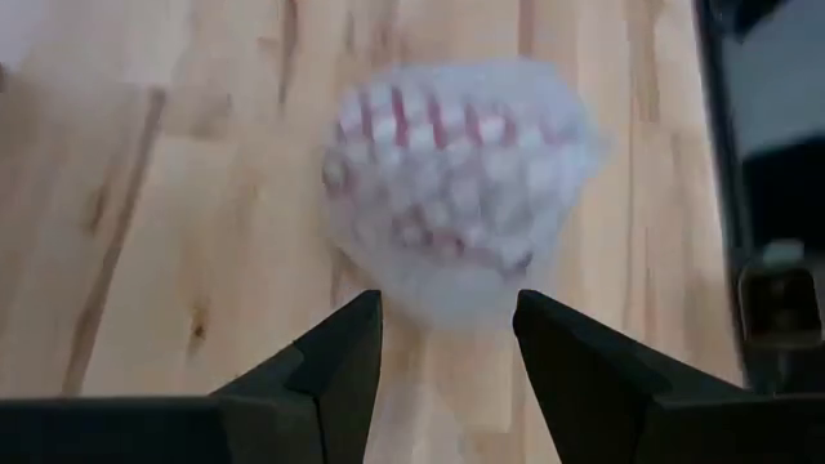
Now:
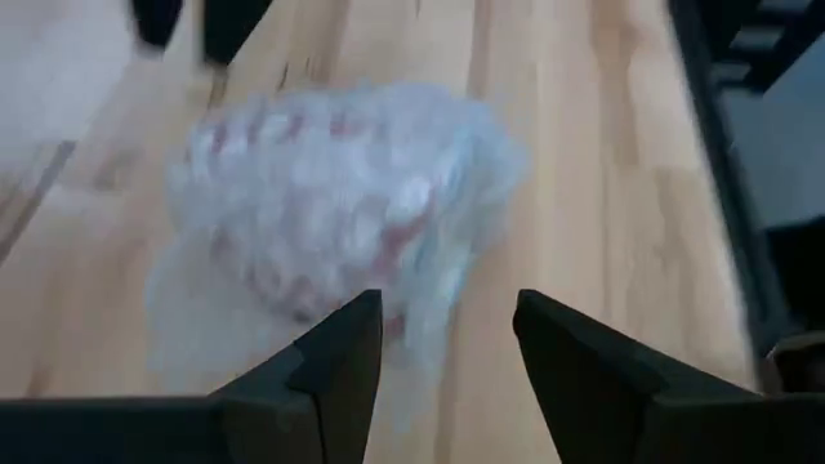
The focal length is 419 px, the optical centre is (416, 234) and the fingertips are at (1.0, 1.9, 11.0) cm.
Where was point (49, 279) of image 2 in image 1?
[185, 222]
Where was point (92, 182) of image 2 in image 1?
[191, 130]
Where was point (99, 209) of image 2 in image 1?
[207, 158]
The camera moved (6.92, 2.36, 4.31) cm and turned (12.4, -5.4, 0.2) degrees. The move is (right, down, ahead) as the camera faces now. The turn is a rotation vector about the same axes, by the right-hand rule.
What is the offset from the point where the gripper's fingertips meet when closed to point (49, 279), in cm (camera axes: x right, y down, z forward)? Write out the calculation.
Match in image 1: (185, 222)
Lens distortion: small
Without the rotation = (185, 222) rotated by (-12.4, 5.4, -0.2) degrees = (231, 313)
Shift in x = 231 - 49 = 182 px
Pixels from centre = 231 - 416 = -185 px
Depth = (focal length * move right - pixels from centre * move ahead) / shift = (419 * 6.92 - (-185) * 4.31) / 182 = (2899.48 - (-797.35)) / 182 = 3696.83 / 182 = 20.3 cm
Right of the camera ≈ -18.0 cm
Down from the camera ≈ 2.2 cm
From the fingertips = (right, down, depth) - fingertips = (-18.0, 2.2, 20.3) - (1.0, 1.9, 11.0) = (-19.0, 0.3, 9.3) cm
If I closed now, would that point be between the fingertips? no
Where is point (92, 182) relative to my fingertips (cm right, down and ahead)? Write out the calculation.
Match in image 1: (191, 130)
Lens distortion: small
Without the rotation = (191, 130) rotated by (-12.4, 5.4, -0.2) degrees = (245, 226)
Shift in x = 245 - 92 = 153 px
Pixels from centre = 245 - 416 = -171 px
Depth = (focal length * move right - pixels from centre * move ahead) / shift = (419 * 6.92 - (-171) * 4.31) / 153 = (2899.48 - (-737.01)) / 153 = 3636.49 / 153 = 23.8 cm
Right of the camera ≈ -18.7 cm
Down from the camera ≈ -3.0 cm
From the fingertips = (right, down, depth) - fingertips = (-18.7, -3.0, 23.8) - (1.0, 1.9, 11.0) = (-19.7, -4.9, 12.8) cm
If I closed now, would that point be between the fingertips? no
